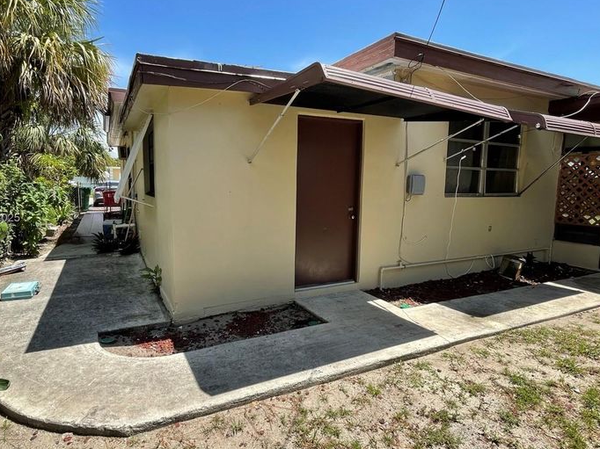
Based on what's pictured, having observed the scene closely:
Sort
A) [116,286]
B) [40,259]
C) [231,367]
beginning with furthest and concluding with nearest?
[40,259], [116,286], [231,367]

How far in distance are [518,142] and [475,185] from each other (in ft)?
5.03

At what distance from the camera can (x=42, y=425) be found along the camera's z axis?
2.50 meters

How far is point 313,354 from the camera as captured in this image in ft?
11.9

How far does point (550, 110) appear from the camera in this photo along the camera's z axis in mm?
7715

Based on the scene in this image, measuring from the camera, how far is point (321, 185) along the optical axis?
520 centimetres

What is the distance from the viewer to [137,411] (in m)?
2.64

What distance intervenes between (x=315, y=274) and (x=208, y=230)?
6.19 ft

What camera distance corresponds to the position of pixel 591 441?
8.99 ft

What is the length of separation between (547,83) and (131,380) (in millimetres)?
8368

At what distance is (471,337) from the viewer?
13.9 ft

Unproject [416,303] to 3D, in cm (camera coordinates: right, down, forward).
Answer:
(171, 118, 535)

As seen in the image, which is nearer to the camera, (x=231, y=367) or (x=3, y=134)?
(x=231, y=367)

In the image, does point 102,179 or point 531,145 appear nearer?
point 531,145

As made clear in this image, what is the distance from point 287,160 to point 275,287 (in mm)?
1796

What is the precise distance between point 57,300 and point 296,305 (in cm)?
359

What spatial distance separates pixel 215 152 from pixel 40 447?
126 inches

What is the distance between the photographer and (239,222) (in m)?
4.50

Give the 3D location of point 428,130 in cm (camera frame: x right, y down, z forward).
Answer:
(212, -158, 597)

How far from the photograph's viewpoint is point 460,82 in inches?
245

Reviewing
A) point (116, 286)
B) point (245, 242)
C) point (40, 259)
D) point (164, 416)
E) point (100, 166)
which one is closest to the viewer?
point (164, 416)

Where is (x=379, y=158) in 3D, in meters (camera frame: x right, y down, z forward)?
(1.21, -1.03, 5.50)

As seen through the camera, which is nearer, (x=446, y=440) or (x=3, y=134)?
(x=446, y=440)
